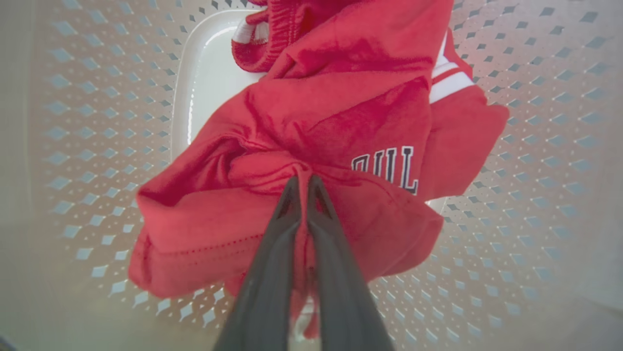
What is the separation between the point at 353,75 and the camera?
5.96 inches

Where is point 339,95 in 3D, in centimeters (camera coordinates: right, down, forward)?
(1.9, -4.7, 15.3)

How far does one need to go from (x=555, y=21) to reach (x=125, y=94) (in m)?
0.265

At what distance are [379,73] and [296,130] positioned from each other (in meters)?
0.062

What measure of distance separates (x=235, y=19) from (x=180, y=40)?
5.1cm

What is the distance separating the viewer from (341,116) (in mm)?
158

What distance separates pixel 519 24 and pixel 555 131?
71mm

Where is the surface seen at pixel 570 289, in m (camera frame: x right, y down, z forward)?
(0.140, 0.064, 0.121)

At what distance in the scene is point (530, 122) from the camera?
16.2cm

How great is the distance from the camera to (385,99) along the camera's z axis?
15.5 centimetres

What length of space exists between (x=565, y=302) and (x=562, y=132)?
0.098 metres

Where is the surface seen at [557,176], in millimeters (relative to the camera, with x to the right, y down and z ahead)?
(153, 4, 142)

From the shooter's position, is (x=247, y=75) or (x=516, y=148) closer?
(x=516, y=148)

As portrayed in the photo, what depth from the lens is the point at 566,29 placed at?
0.127 meters

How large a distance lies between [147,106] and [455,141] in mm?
218

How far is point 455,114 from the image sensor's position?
0.157 m

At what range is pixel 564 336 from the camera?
11.3cm

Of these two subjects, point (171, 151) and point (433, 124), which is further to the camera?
point (171, 151)

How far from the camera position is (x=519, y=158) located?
16.9 centimetres

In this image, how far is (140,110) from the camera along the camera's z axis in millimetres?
171

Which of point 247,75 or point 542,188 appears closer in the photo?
point 542,188
